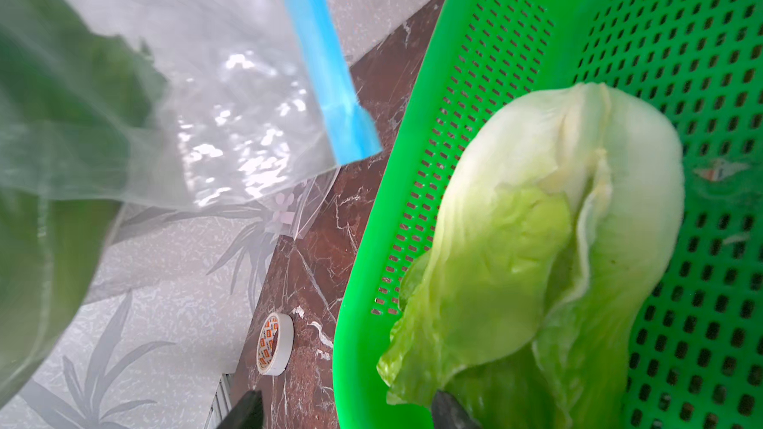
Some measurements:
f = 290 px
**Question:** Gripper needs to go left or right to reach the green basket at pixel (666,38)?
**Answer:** Right

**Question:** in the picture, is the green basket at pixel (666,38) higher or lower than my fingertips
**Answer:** Higher

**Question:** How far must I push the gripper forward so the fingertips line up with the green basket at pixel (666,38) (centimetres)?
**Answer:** 14.3 centimetres

